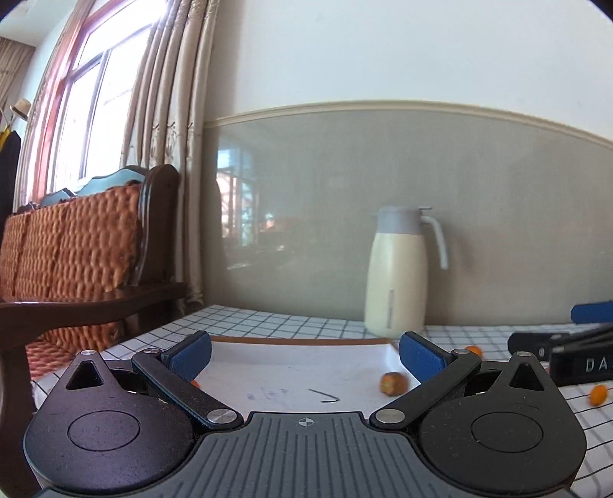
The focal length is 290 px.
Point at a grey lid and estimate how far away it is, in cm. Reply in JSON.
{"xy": [400, 221], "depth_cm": 55.0}
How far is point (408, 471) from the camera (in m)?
0.042
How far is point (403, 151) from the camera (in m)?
0.657
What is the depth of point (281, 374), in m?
0.408
